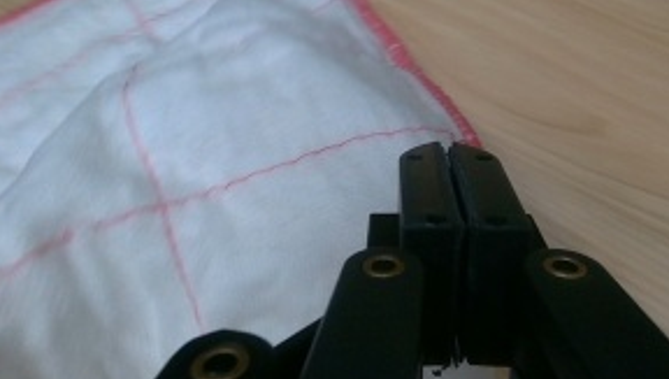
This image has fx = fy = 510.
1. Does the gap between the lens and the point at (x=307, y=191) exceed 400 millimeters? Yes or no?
No
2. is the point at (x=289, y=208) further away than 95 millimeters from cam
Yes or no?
Yes
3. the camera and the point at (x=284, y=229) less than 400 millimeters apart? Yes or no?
Yes
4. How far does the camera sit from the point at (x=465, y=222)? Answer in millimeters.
81 millimeters
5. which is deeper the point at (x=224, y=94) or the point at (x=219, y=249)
The point at (x=224, y=94)
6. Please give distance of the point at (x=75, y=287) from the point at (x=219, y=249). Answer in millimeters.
42 millimeters
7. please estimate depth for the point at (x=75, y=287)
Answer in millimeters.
157 millimeters
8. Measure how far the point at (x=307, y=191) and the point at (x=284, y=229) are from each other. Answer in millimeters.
15 millimeters
